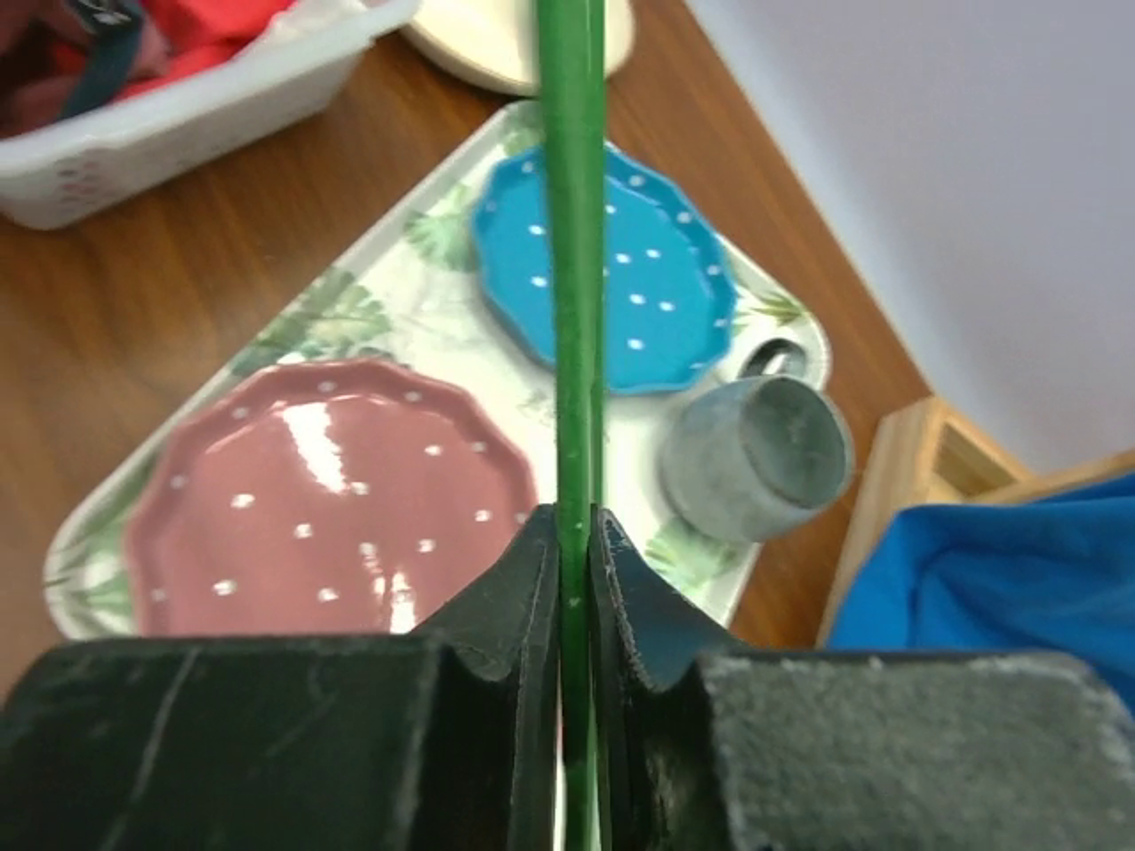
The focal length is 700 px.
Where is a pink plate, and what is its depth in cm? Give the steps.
Position in the image: (337, 497)
Endpoints: (140, 500), (533, 494)
Span in the image = sqrt((533 - 140)**2 + (500 - 494)**2) = 393 px
Real span ~ 18.7 cm
Depth = focal length * real span / span in the image = 700 * 18.7 / 393 = 33.3 cm
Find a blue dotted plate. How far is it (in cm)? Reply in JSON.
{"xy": [671, 296], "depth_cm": 49.3}
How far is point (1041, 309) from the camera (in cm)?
56.4
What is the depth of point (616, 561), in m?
0.108
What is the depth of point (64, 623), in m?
0.287
